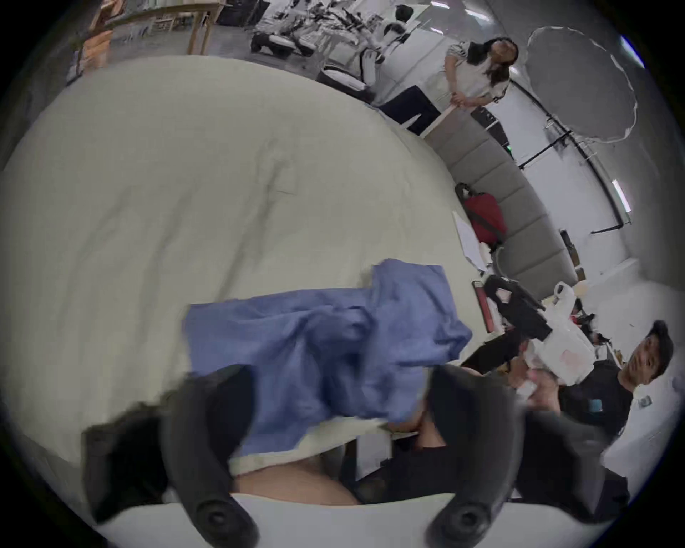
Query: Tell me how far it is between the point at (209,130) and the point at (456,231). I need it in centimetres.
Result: 74 centimetres
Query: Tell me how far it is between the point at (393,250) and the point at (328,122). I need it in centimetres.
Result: 41 centimetres
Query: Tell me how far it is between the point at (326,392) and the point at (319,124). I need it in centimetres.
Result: 56 centimetres
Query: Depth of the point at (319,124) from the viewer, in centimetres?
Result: 43 centimetres
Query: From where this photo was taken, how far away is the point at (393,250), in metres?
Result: 0.36 metres
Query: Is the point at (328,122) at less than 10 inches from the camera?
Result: no
